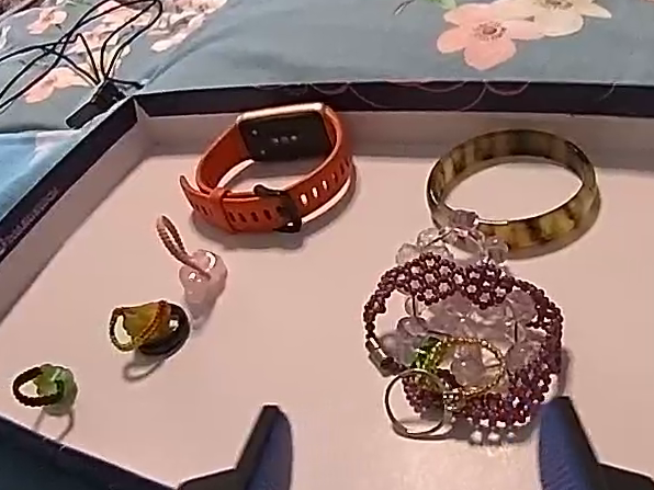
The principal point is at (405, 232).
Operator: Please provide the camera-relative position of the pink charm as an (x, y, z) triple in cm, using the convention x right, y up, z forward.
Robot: [-7.5, -0.6, 23.6]
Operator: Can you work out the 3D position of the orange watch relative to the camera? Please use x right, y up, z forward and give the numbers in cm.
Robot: [-5.3, 5.4, 28.8]
